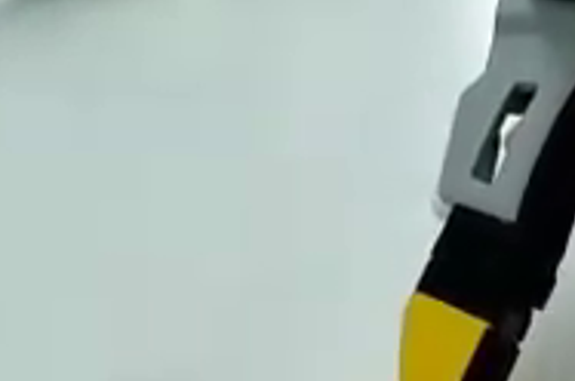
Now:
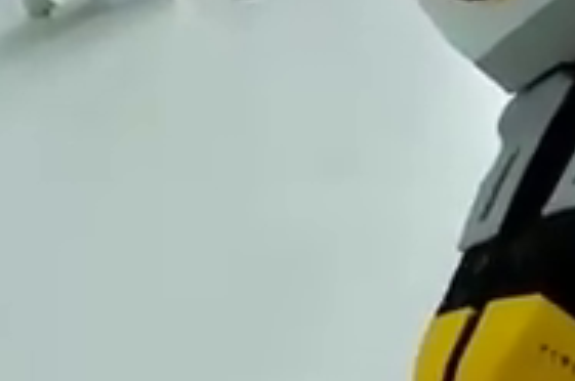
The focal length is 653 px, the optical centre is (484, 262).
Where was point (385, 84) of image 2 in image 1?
[397, 46]
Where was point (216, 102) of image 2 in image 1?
[223, 61]
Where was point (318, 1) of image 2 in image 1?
out of view
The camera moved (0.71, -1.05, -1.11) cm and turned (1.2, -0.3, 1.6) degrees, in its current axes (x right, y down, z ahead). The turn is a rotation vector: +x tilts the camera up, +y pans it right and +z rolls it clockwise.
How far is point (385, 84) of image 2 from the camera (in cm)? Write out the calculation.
In image 1: (397, 46)
Lens distortion: too large to triangulate
Depth: about 40.2 cm
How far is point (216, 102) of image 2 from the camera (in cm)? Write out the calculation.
In image 1: (223, 61)
Lens distortion: too large to triangulate
Depth: about 39.7 cm
